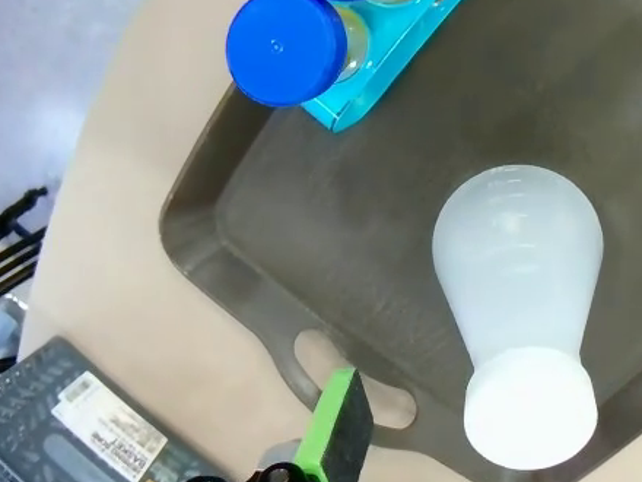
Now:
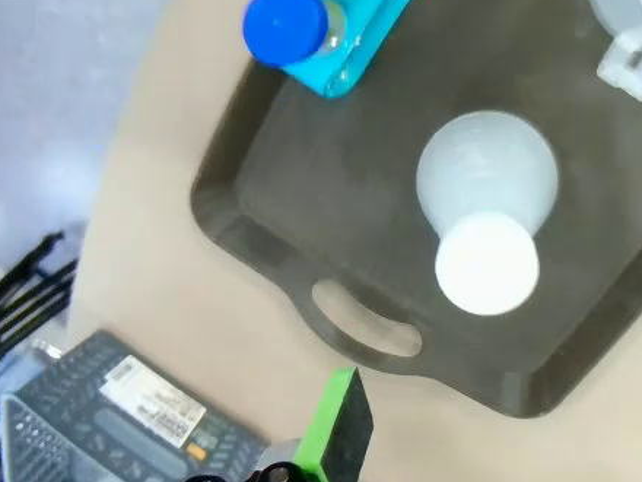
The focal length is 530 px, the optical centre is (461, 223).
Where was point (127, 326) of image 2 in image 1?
[87, 337]
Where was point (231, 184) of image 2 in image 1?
[210, 210]
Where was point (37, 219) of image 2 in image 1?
[21, 171]
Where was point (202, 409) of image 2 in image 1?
[163, 439]
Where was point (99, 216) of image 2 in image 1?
[61, 218]
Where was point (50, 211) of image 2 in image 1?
[34, 163]
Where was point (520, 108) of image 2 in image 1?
[568, 165]
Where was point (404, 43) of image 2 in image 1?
[437, 67]
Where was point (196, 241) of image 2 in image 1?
[167, 266]
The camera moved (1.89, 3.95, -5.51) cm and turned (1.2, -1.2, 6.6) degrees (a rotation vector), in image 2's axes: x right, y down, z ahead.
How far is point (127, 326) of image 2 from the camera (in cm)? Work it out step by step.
Match in image 1: (87, 337)
Lens distortion: too large to triangulate
Depth by eye ≈ 38.7 cm
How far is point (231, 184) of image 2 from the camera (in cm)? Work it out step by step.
Match in image 1: (210, 210)
Lens distortion: too large to triangulate
Depth by eye ≈ 33.3 cm
